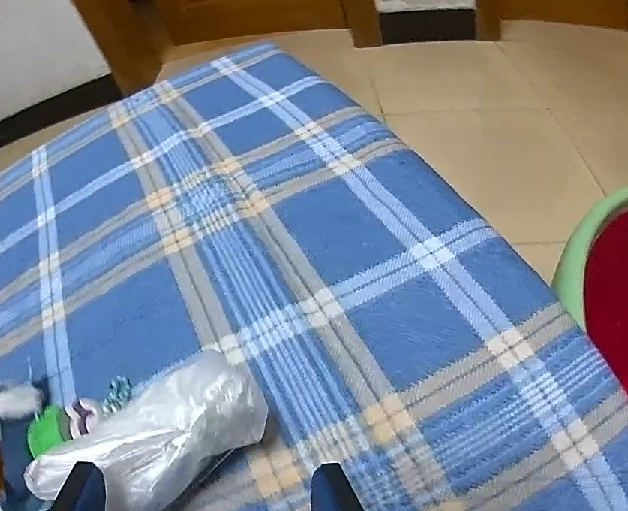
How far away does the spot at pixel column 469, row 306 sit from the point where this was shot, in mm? 153
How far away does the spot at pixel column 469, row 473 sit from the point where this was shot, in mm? 116
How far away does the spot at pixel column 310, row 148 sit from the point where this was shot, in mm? 227
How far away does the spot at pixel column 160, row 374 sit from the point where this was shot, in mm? 154
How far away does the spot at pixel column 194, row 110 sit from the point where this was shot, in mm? 281
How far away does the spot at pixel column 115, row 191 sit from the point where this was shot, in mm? 238
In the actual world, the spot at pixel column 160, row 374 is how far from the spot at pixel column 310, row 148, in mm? 131
